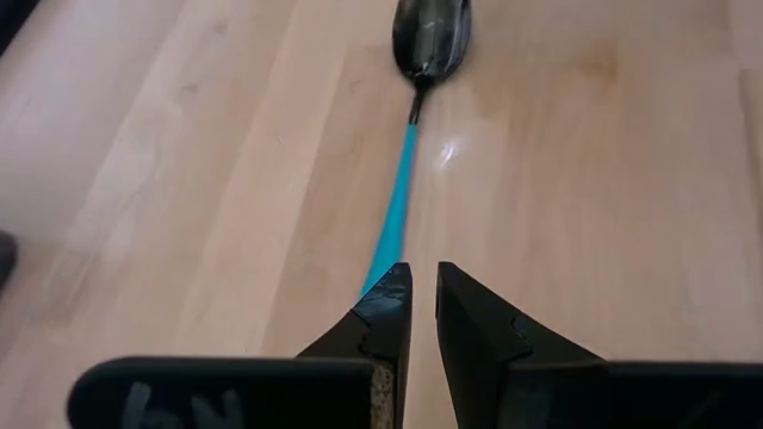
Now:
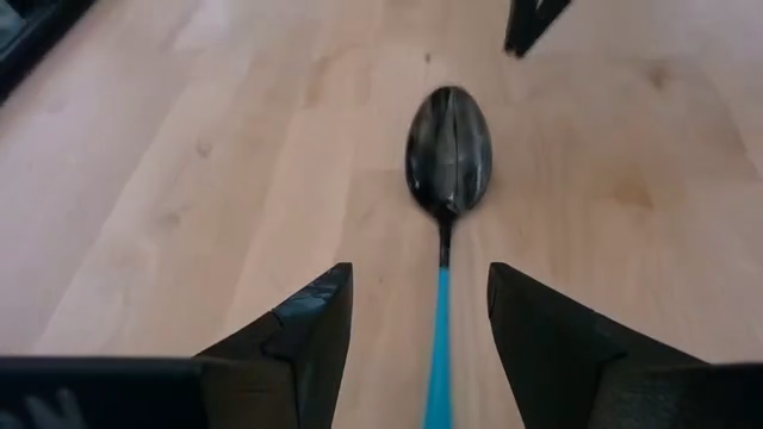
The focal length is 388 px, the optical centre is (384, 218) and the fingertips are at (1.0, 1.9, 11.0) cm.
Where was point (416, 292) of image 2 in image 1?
[387, 148]
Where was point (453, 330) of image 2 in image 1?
[413, 178]
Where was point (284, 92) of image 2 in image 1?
out of view
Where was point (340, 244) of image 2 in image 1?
[330, 113]
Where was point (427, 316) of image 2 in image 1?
[393, 166]
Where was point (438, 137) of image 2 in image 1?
[421, 3]
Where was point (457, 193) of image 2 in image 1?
[432, 57]
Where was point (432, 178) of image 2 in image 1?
[413, 44]
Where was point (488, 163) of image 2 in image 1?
[467, 31]
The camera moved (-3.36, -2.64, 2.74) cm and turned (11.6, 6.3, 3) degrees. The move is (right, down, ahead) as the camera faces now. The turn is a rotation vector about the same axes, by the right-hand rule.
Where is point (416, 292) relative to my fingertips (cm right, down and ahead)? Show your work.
In image 1: (387, 148)
Lens distortion: small
Without the rotation = (387, 148) rotated by (-11.6, -6.3, -3) degrees = (343, 228)
Parallax in x = 343 - 416 = -73 px
Pixels from centre = 343 - 384 = -41 px
Depth = (focal length * move right - pixels from centre * move ahead) / parallax = (388 * (-3.36) - (-41) * 2.74) / (-73) = (-1303.68 - (-112.34)) / (-73) = -1191.34 / (-73) = 16.3 cm
Right of the camera = (x - centre x) * depth / focal length = (416 - 384) * 16.3 / 388 = 1.3 cm
Down from the camera = (y - centre y) * depth / focal length = (292 - 218) * 16.3 / 388 = 3.1 cm
Offset = (right, down, depth) - fingertips = (1.3, 3.1, 16.3) - (1.0, 1.9, 11.0) = (0.3, 1.2, 5.3) cm
Would the fingertips close on that exact spot? no
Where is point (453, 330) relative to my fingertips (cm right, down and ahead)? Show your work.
In image 1: (413, 178)
Lens distortion: small
Without the rotation = (413, 178) rotated by (-11.6, -6.3, -3) degrees = (370, 257)
Parallax in x = 370 - 453 = -83 px
Pixels from centre = 370 - 384 = -14 px
Depth = (focal length * move right - pixels from centre * move ahead) / parallax = (388 * (-3.36) - (-14) * 2.74) / (-83) = (-1303.68 - (-38.36)) / (-83) = -1265.32 / (-83) = 15.2 cm
Right of the camera = (x - centre x) * depth / focal length = (453 - 384) * 15.2 / 388 = 2.7 cm
Down from the camera = (y - centre y) * depth / focal length = (330 - 218) * 15.2 / 388 = 4.4 cm
Offset = (right, down, depth) - fingertips = (2.7, 4.4, 15.2) - (1.0, 1.9, 11.0) = (1.7, 2.5, 4.2) cm
Would the fingertips close on that exact spot? no
